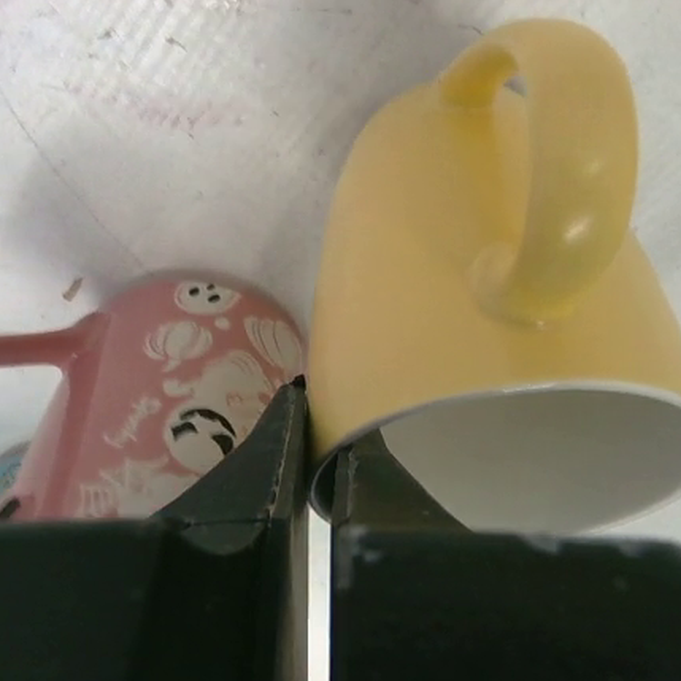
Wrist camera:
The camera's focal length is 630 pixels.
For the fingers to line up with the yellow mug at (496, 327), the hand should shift 0.028 meters right.
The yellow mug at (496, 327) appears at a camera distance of 0.098 meters.
